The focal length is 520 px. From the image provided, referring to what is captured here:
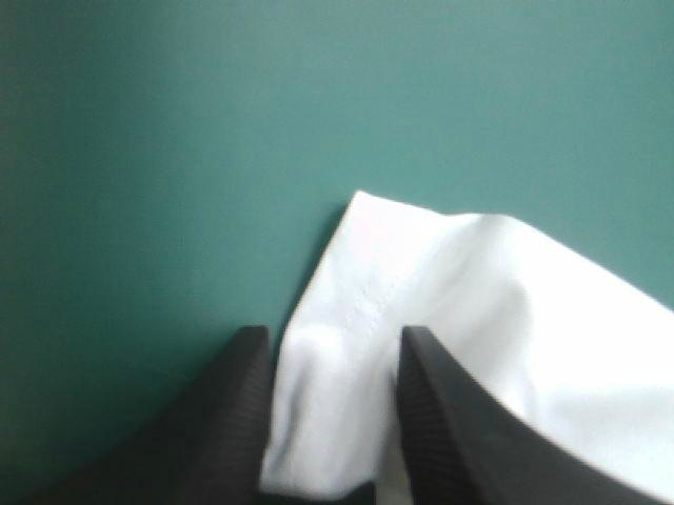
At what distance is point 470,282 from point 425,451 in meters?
0.054

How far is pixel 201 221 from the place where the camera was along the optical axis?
0.132 meters

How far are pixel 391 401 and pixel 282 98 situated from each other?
0.281ft

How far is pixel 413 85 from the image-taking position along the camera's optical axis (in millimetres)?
159

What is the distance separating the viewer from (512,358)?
5.14 inches

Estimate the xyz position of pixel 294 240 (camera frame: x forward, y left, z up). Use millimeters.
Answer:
(137, 10, -4)

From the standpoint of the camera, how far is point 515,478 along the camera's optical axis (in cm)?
6.3

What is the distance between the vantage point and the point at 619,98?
7.15 inches

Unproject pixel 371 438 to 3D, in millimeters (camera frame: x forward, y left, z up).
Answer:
(127, -9, -51)

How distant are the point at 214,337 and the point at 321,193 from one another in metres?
0.047

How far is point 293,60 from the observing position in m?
0.149

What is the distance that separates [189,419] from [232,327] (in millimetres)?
50

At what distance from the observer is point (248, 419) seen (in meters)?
0.096

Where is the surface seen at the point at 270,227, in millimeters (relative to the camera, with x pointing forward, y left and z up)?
(136, 16, 0)

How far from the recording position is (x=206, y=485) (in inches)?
2.61

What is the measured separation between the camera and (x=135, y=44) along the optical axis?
13.7 cm

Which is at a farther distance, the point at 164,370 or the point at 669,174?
the point at 669,174

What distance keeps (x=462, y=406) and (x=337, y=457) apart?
0.052m

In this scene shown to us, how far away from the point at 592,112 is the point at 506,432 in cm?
13.7

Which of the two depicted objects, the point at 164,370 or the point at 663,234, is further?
the point at 663,234
